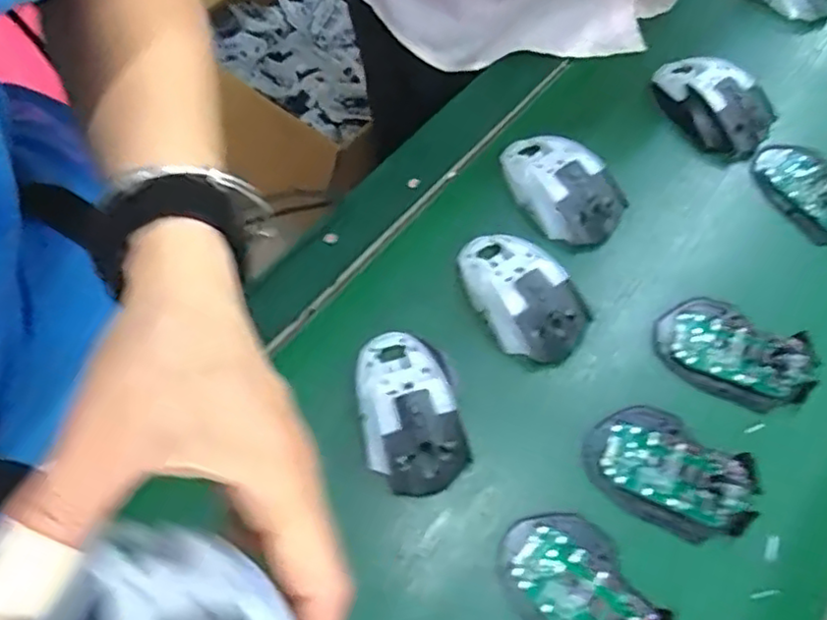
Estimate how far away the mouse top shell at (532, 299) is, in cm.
50.5
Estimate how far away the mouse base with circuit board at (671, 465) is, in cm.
45.5
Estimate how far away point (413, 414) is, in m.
0.445
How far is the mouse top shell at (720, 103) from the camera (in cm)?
60.1
